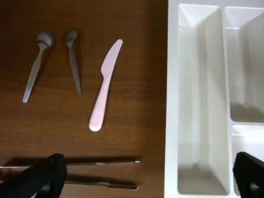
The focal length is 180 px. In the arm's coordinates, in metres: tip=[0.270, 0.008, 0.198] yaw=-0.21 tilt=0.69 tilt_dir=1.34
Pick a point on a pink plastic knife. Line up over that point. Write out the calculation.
Pink plastic knife: pixel (103, 85)
Going straight down, the gripper lands at: (147, 148)
Error right in the image ≈ -0.079 m
Error up in the image ≈ 0.107 m
Image right, in the arm's axes = (cos(yaw), sin(yaw)) = (cos(-0.21), sin(-0.21)) = (0.978, -0.208)
Image up, in the arm's axes = (-sin(yaw), cos(yaw)) = (0.208, 0.978)
Move = error right · image right + error up · image up = -0.079 · (0.978, -0.208) + 0.107 · (0.208, 0.978) = (-0.055, 0.121) m
New position = tip + move = (0.270, 0.008) + (-0.055, 0.121) = (0.215, 0.129) m
Distance to move = √((-0.055)² + 0.121²) = 0.133 m
Lined up already (within 0.02 m)? 0.133 ≥ 0.02, so no
